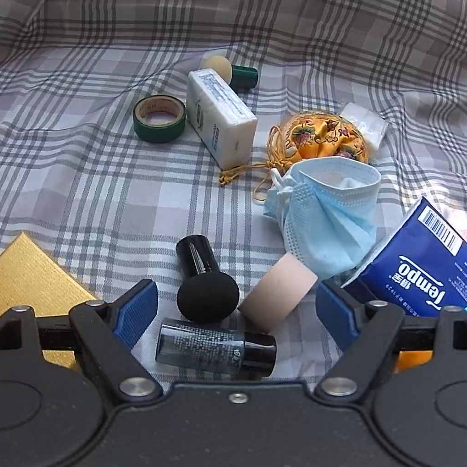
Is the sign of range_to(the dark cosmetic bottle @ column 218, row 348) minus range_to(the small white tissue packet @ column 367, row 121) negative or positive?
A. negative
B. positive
A. negative
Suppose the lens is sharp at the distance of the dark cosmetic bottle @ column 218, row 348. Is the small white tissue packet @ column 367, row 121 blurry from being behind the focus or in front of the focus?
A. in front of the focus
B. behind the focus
B. behind the focus
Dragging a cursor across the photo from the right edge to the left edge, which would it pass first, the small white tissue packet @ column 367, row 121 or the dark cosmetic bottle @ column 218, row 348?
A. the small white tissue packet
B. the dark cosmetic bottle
A. the small white tissue packet
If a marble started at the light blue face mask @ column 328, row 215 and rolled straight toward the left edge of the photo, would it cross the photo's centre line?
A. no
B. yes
B. yes
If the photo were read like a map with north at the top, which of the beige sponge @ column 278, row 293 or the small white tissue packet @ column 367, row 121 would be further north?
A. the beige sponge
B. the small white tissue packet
B. the small white tissue packet
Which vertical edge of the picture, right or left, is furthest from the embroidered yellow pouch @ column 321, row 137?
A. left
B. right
A. left
